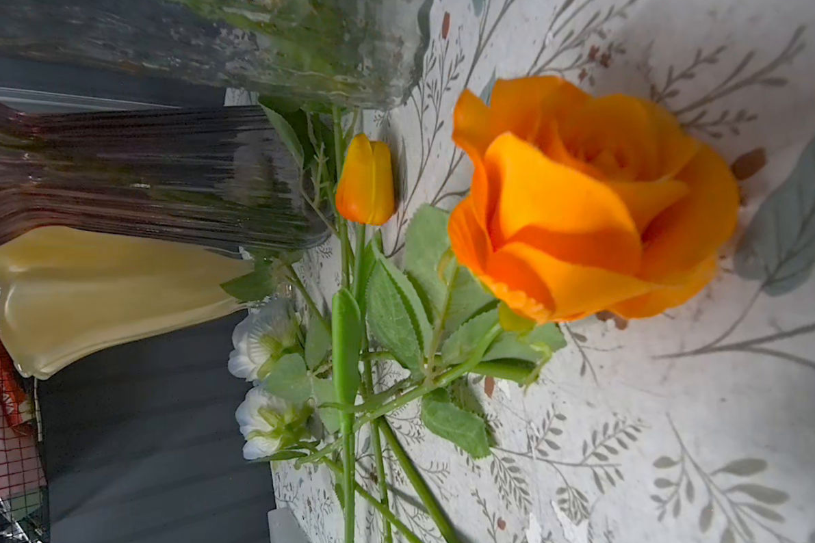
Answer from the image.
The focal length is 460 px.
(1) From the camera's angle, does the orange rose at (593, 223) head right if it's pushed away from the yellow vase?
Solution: yes
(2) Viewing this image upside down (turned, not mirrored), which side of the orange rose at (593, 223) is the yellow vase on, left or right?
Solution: right
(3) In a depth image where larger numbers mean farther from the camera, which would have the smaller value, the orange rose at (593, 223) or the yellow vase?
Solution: the orange rose
